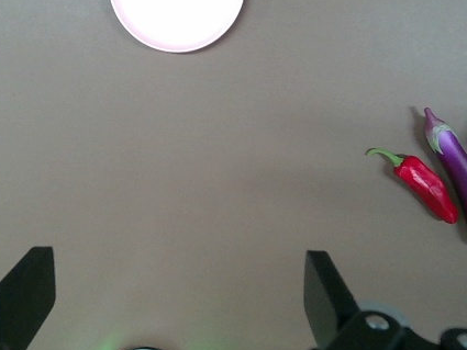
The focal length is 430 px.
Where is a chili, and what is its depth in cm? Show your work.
Pixel: (421, 180)
Edges: (385, 149), (457, 212)
Apparent size = sqrt((457 - 385)**2 + (212 - 149)**2) = 96 px
Physical size ~ 14.3 cm
Depth = focal length * physical size / apparent size = 430 * 14.3 / 96 = 64.1 cm
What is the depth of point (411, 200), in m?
0.685
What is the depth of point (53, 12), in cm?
64.8
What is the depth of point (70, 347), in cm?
73.5
